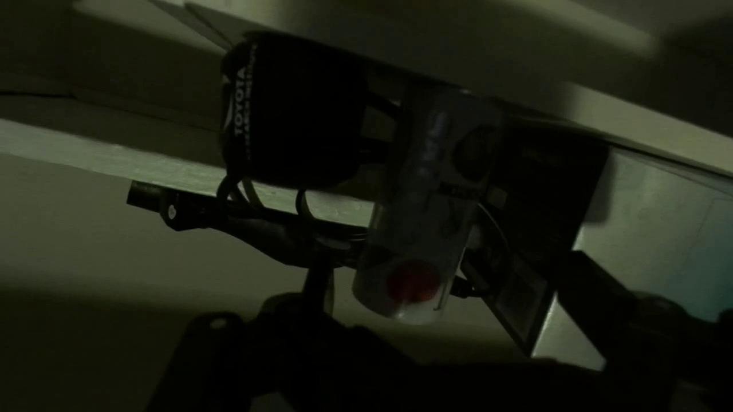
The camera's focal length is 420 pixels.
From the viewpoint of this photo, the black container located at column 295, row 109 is 0.13m away.
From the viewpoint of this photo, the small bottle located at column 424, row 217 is 0.15m away.
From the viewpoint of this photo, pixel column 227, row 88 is 0.14m away.
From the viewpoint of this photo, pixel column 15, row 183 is 0.47m away.
